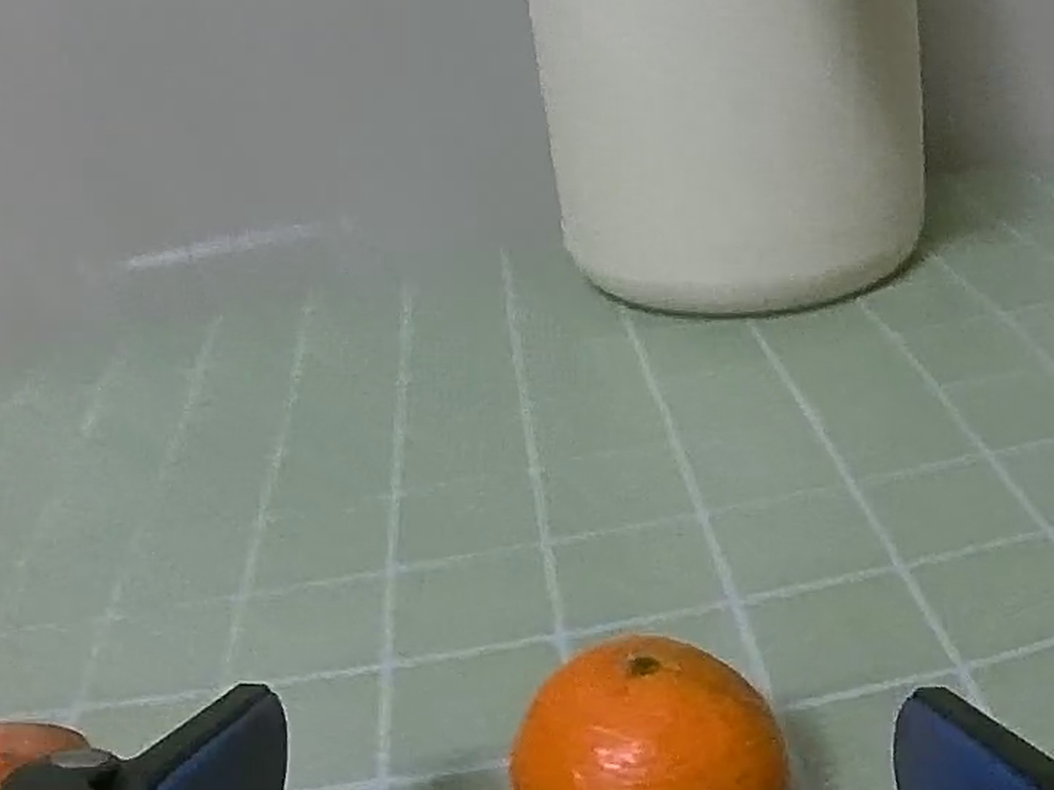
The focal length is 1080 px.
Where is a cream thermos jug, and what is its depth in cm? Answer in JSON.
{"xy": [722, 18], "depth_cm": 29.4}
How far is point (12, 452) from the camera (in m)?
0.340
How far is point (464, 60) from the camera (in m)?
0.424
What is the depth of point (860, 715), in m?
0.193
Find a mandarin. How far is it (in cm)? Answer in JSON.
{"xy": [647, 771], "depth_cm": 15.0}
